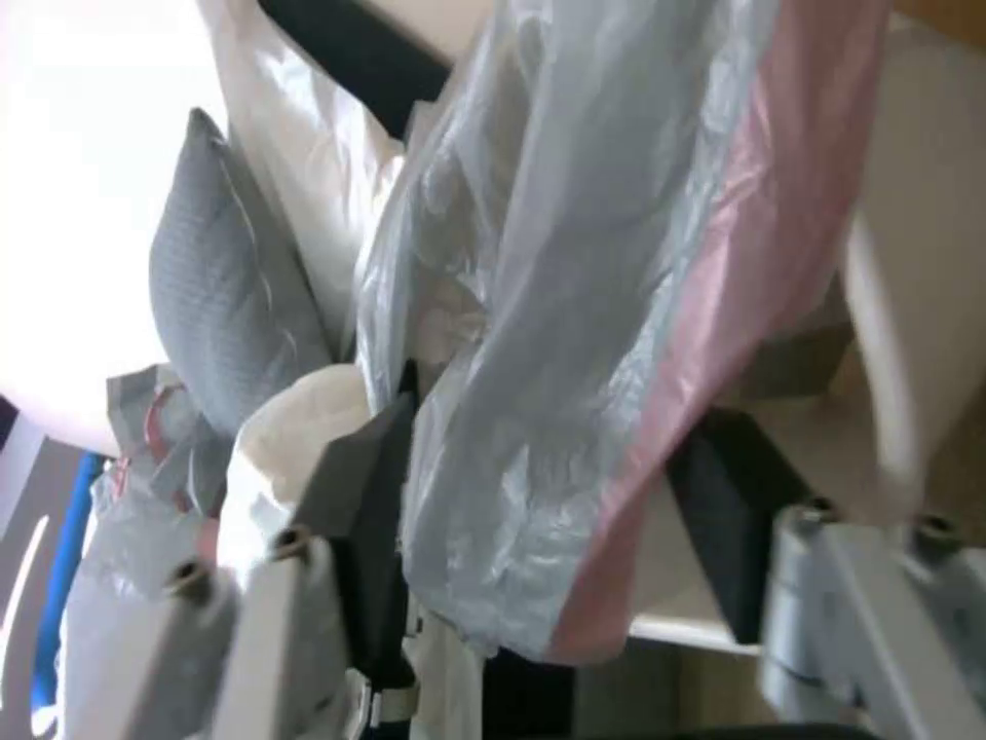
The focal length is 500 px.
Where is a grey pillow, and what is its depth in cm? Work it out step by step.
Position in the image: (231, 299)
Opposite edges: (153, 309), (281, 232)
Size in the image = sqrt((281 - 153)^2 + (309 - 232)^2) = 149 px
Real size: about 20.7 cm
Distance from the camera = focal length * real size / size in the image = 500 * 20.7 / 149 = 69.5 cm
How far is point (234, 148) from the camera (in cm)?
67.8
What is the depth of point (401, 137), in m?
0.773
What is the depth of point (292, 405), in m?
0.451
